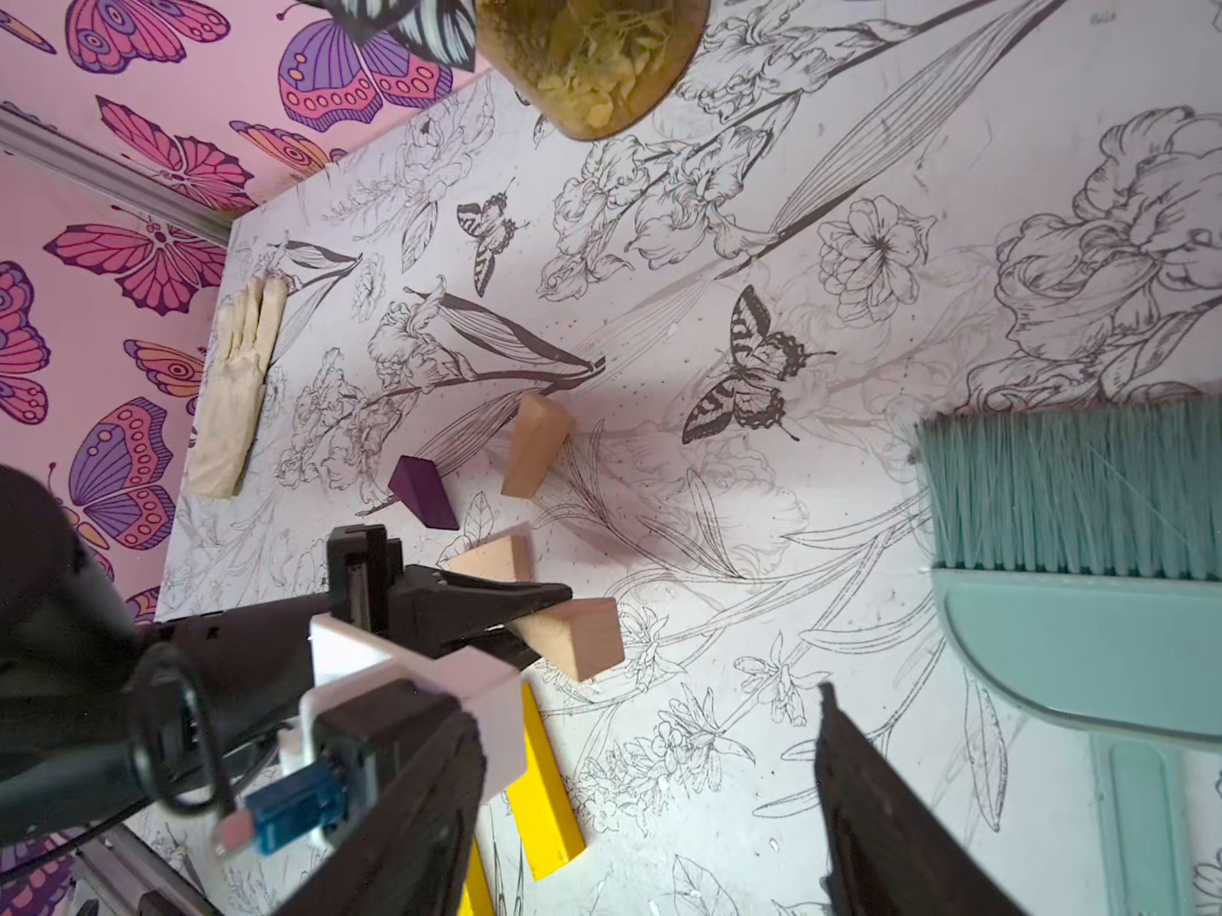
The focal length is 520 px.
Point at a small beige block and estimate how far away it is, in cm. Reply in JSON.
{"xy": [542, 425], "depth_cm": 32.5}
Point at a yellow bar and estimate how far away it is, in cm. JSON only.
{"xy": [552, 838], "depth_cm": 28.5}
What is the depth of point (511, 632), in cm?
23.6
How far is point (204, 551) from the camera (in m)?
0.590
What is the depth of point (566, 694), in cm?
31.5
